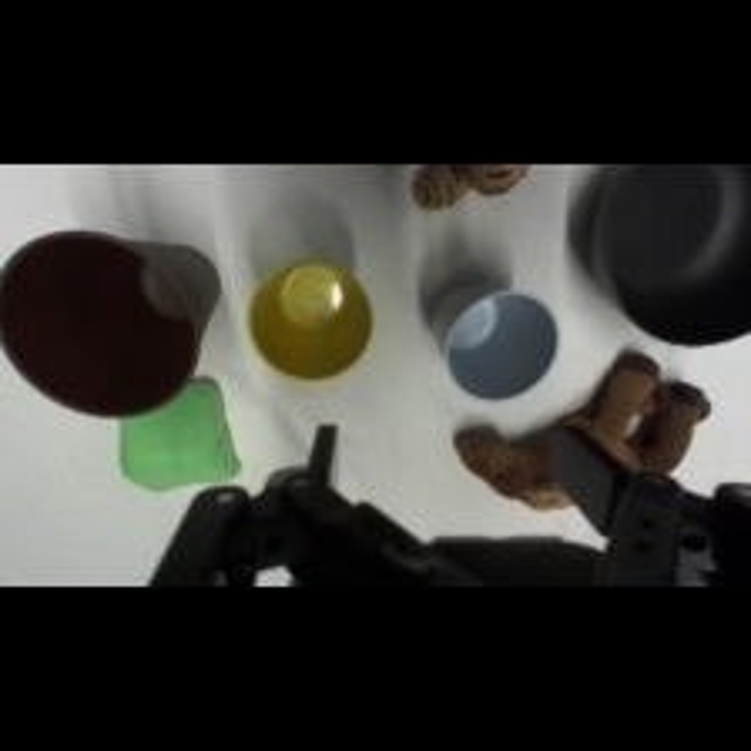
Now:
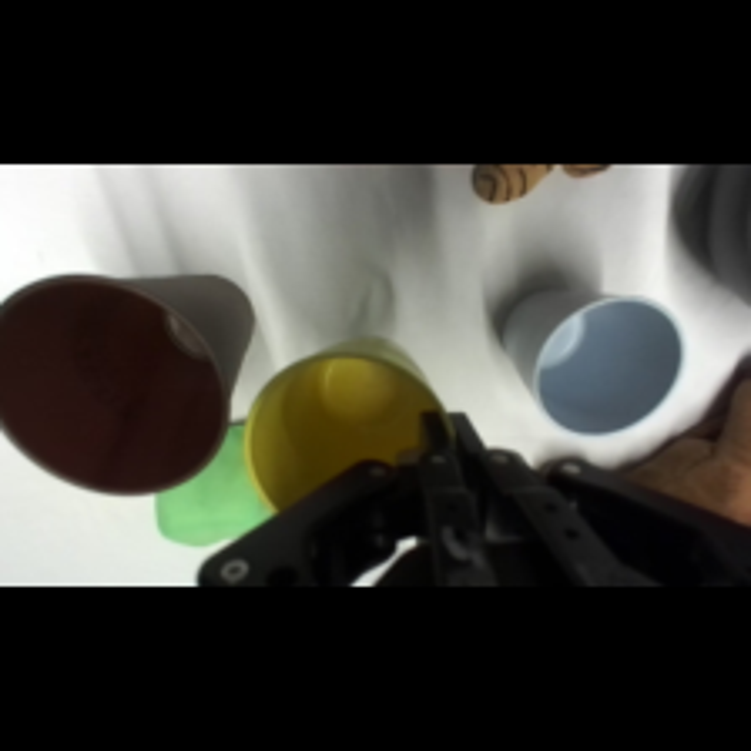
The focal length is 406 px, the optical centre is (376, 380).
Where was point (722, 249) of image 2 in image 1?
[597, 264]
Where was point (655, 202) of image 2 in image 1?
[556, 222]
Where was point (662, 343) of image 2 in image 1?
[545, 332]
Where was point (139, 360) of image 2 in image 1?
[116, 314]
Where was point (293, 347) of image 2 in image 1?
hidden
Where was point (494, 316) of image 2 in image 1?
[426, 303]
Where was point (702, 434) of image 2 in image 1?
[587, 412]
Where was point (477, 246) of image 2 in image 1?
[414, 243]
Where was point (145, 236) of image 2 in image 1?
[126, 206]
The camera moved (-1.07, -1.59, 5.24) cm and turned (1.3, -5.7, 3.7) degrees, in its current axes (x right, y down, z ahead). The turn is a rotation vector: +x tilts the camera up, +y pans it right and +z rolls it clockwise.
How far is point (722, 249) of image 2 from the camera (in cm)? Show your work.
In image 1: (597, 264)
Lens distortion: small
With the camera's turn undone = (597, 264) rotated by (-1.3, 5.7, -3.7) degrees = (642, 251)
Disparity in x = 642 - 722 = -80 px
Pixels from centre = 642 - 376 = 266 px
Depth = (focal length × move right - pixels from centre × move ahead) / disparity = (406 × (-1.07) - 266 × 5.24) / (-80) = (-434.42 - 1393.84) / (-80) = -1828.26 / (-80) = 22.9 cm
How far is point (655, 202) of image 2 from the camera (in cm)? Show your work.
In image 1: (556, 222)
Lens distortion: small
With the camera's turn undone = (556, 222) rotated by (-1.3, 5.7, -3.7) degrees = (594, 212)
Disparity in x = 594 - 655 = -61 px
Pixels from centre = 594 - 376 = 218 px
Depth = (focal length × move right - pixels from centre × move ahead) / disparity = (406 × (-1.07) - 218 × 5.24) / (-61) = (-434.42 - 1142.32) / (-61) = -1576.74 / (-61) = 25.8 cm
